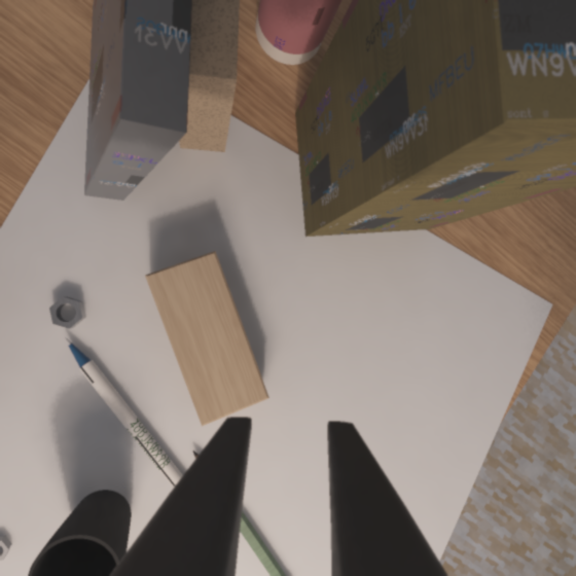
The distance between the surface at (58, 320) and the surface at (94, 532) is 0.133 metres.
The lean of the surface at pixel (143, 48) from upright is 72 deg.
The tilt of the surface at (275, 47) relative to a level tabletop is 89 deg.
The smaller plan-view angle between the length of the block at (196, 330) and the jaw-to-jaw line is 67 deg.
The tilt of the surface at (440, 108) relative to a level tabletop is 90 deg.
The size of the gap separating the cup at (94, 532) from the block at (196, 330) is 0.074 metres.
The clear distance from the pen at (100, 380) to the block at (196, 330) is 0.036 metres.
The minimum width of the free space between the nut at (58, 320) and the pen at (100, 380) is 0.007 metres.
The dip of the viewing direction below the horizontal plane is 79 deg.
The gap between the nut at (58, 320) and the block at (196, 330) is 0.048 metres.
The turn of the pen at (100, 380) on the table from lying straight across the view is 54 deg.
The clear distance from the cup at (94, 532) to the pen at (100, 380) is 0.030 metres.
